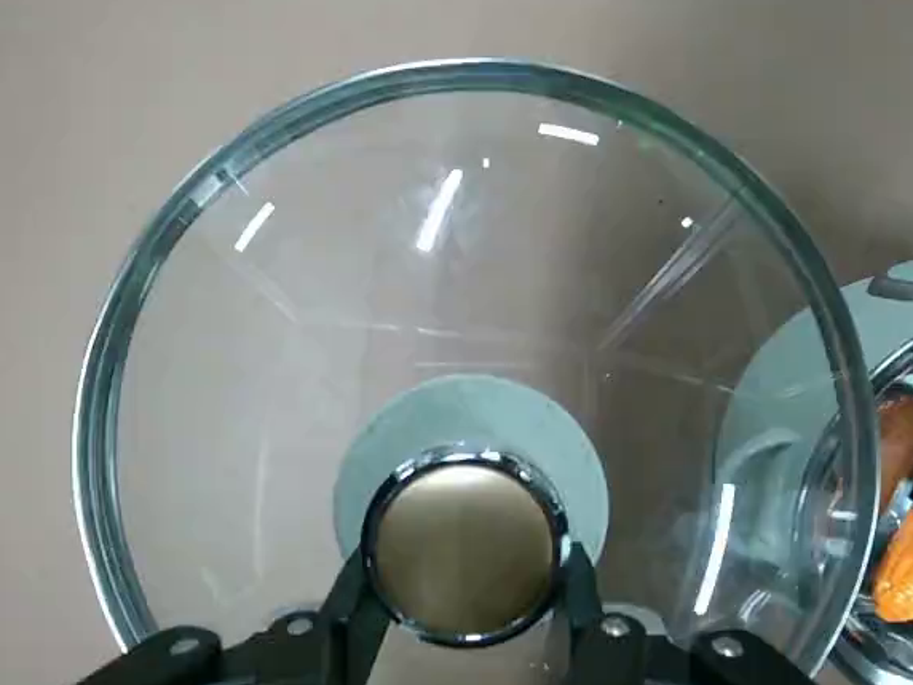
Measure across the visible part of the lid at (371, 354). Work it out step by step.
Actual size ≈ 23.4 cm
Endpoints: (90, 344), (863, 374)
Size in pixels = √((863 − 90)² + (374 − 344)²) = 774 px
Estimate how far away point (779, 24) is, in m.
0.391
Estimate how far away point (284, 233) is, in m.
0.216
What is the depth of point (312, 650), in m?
0.100
